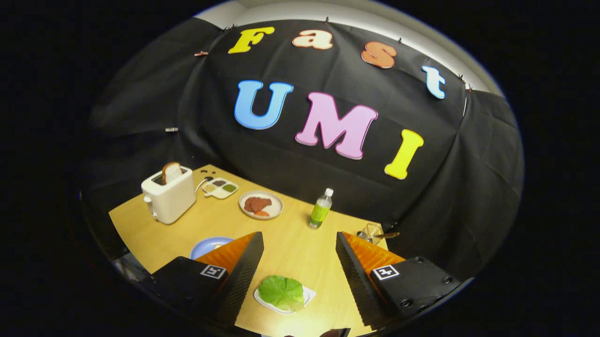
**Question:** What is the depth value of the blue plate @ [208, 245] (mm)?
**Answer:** approximately 360 millimetres

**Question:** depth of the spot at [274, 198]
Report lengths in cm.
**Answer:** approximately 73.1 centimetres

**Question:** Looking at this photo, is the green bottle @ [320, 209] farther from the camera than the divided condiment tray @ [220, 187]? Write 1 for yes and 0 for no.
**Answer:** 0

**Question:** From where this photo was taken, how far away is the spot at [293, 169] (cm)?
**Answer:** approximately 81.6 centimetres

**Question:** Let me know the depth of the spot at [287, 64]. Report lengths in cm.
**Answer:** approximately 60.5 centimetres

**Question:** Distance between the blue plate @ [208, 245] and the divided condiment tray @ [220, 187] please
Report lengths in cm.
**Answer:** approximately 38.5 centimetres

